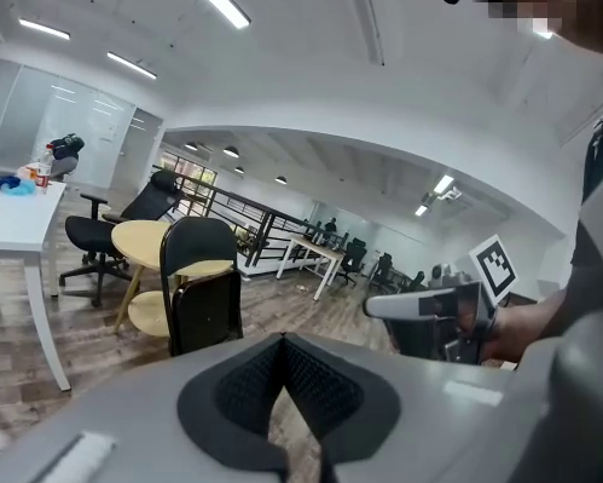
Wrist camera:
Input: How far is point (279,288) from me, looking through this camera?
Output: Roughly 2.575 m from the viewpoint.
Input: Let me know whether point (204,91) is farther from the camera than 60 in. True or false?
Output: true
